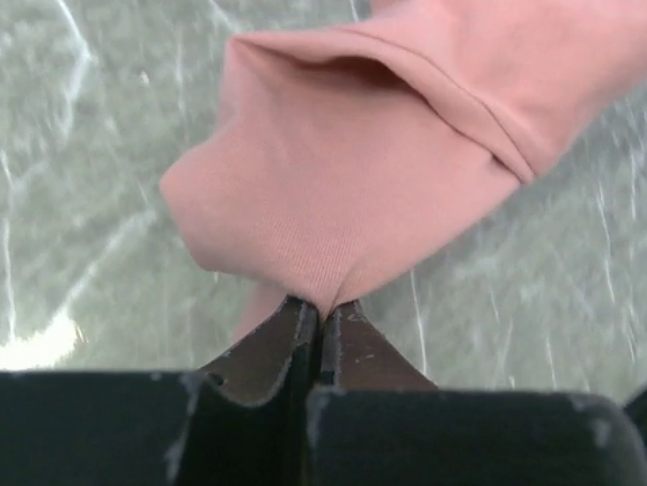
1. How far is the spot at (305,313) to the spot at (493,191)? Use inches. Tell me briefly.
Roughly 3.3 inches.
2. Which is further off, the spot at (616,111) or the spot at (305,313)? Tell me briefly.
The spot at (616,111), by depth.
3. Distance of the spot at (7,65) from the lens? Use inches. Tell me briefly.
Somewhere near 14.7 inches.
4. please estimate depth for the spot at (355,92)
Use inches. Answer in a sentence.
It's about 6.7 inches away.
5. Quick check: how far is the spot at (616,111) from the spot at (7,65)? Use inches. Tell me briefly.
Somewhere around 23.1 inches.
6. In this picture, how far from the camera is the spot at (517,35)? Use inches. Tell me briefly.
6.8 inches from the camera.
7. How much distance separates the camera from the spot at (536,35)? Use inches. Tell me briefly.
Around 6.8 inches.
